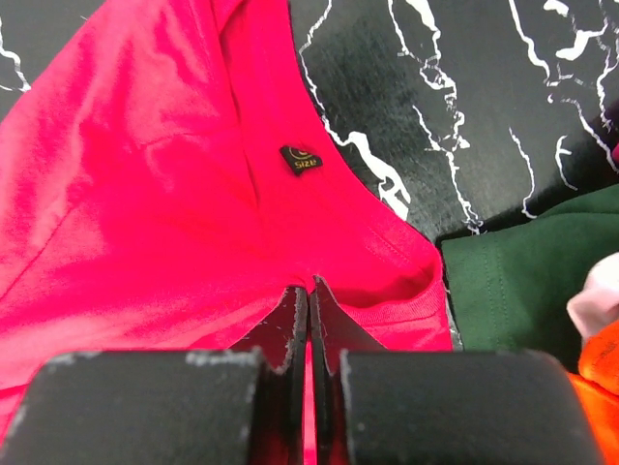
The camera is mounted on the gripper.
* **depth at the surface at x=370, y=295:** 20 cm
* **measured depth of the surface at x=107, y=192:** 19 cm
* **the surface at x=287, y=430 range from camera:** 6 cm
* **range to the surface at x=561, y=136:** 18 cm
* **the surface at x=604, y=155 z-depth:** 18 cm
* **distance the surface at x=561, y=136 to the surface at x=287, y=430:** 19 cm
